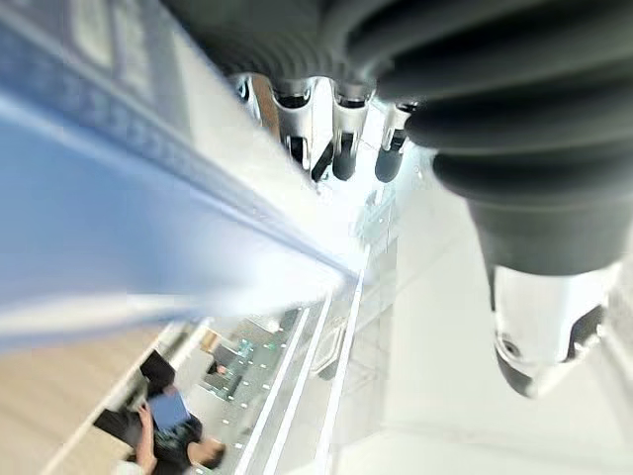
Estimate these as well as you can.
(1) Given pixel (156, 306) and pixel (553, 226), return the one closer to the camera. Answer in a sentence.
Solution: Of pixel (553, 226) and pixel (156, 306), the one nearer the lens is pixel (553, 226).
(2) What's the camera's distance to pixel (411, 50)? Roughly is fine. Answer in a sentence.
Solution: The estimated depth of pixel (411, 50) from the camera is 0.05 meters.
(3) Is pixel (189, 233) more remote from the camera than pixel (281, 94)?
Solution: no
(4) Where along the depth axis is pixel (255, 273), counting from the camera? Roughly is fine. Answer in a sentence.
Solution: Along the camera's viewing axis, pixel (255, 273) is 0.10 meters out.
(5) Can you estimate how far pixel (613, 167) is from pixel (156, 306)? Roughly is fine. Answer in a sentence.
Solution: The distance of pixel (156, 306) from pixel (613, 167) is about 0.12 meters.
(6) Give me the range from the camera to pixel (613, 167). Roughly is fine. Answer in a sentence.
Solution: The distance from the camera to pixel (613, 167) comes out to 0.04 meters.
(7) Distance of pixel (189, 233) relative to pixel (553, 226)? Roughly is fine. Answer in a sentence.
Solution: Taking depth into account, pixel (553, 226) and pixel (189, 233) are 0.09 meters apart.
